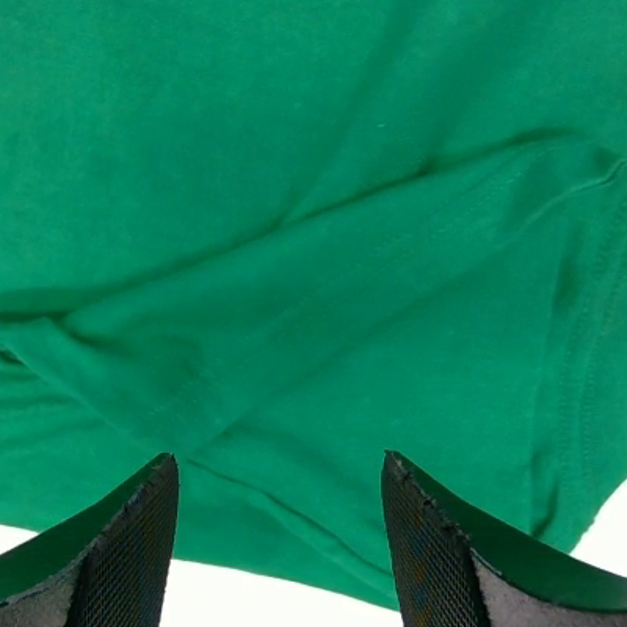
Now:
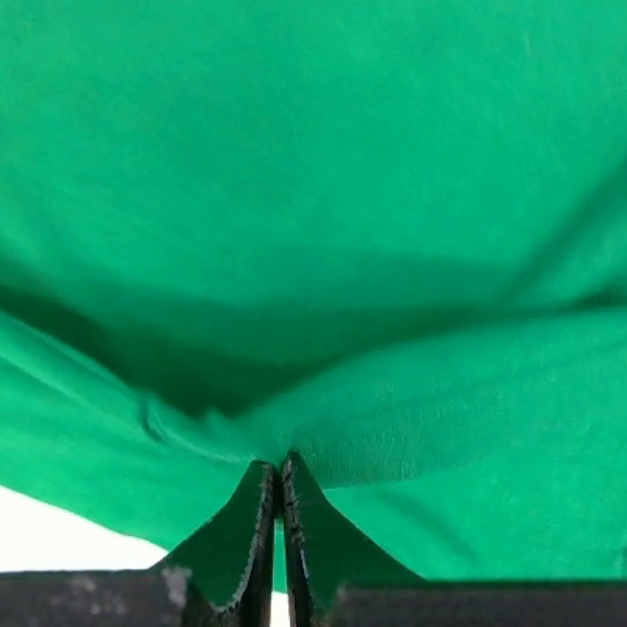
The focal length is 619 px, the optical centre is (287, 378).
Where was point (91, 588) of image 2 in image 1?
on the gripper
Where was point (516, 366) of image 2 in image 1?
[298, 269]
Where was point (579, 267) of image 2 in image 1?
[335, 149]
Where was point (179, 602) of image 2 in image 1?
on the gripper
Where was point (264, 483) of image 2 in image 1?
on the gripper
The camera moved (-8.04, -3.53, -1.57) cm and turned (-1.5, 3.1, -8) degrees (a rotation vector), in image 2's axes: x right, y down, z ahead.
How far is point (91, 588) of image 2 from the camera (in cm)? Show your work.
In image 1: it moves with the camera, so can't triangulate
Depth by eye ≈ 3.4 cm
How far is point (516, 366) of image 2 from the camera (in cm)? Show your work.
In image 1: (298, 269)
Lens distortion: small
Without the rotation = (298, 269) rotated by (1.5, -3.1, 8) degrees = (281, 253)
Parallax in x = 281 − 516 = -235 px
Pixels from centre = 281 − 287 = -6 px
Depth = (focal length × move right − pixels from centre × move ahead) / parallax = (619 × (-8.04) − (-6) × (-1.57)) / (-235) = (-4976.76 − 9.42) / (-235) = -4986.18 / (-235) = 21.2 cm
